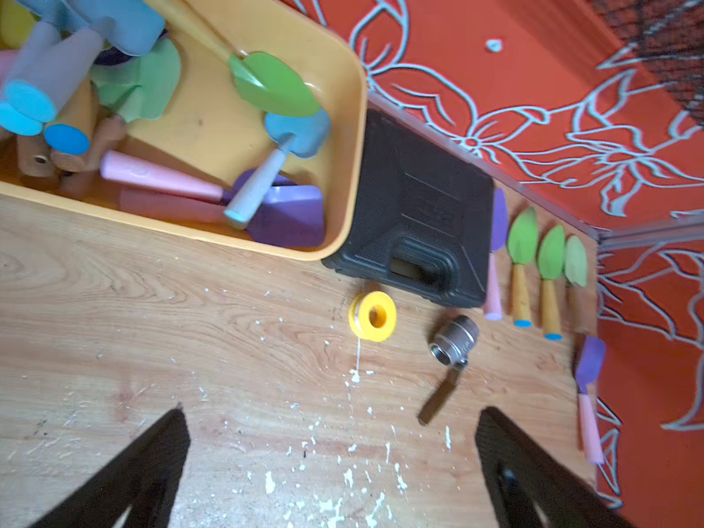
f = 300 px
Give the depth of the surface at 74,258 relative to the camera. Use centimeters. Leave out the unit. 25.3
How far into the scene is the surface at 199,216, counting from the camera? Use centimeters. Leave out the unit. 28.9
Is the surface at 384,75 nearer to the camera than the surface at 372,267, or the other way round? surface at 372,267
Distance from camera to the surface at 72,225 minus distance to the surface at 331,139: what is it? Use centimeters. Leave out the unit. -12.4
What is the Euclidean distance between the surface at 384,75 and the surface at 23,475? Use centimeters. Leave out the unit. 57.0
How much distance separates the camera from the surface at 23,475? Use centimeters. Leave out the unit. 22.5
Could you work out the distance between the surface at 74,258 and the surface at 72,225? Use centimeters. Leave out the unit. 2.9
